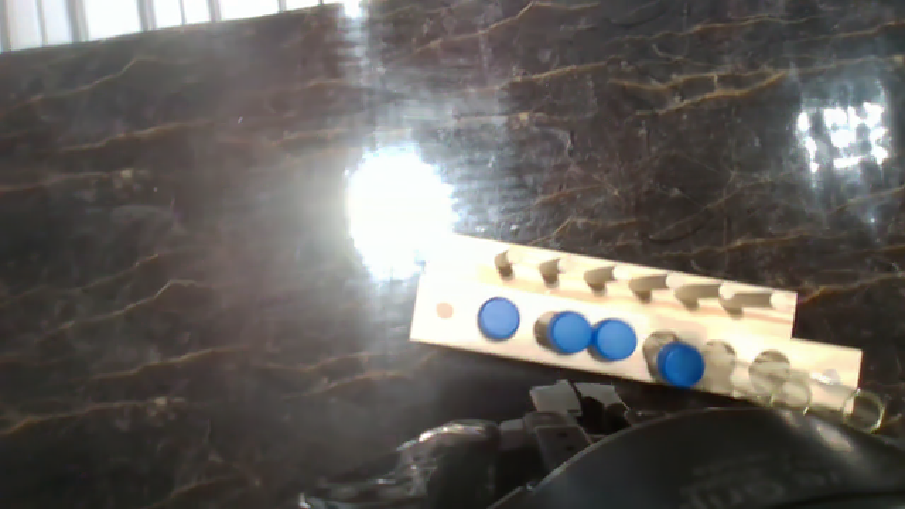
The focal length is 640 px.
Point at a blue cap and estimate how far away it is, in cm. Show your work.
Location: (498, 313)
Endpoints: (499, 297), (499, 340)
Apparent size = 340 - 297 = 43 px
Real size ≈ 2.0 cm
Distance from the camera = focal length × real size / apparent size = 640 × 2.0 / 43 = 29.8 cm
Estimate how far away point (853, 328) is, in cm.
42.5
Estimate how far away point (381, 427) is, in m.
0.410
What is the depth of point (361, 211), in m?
0.415
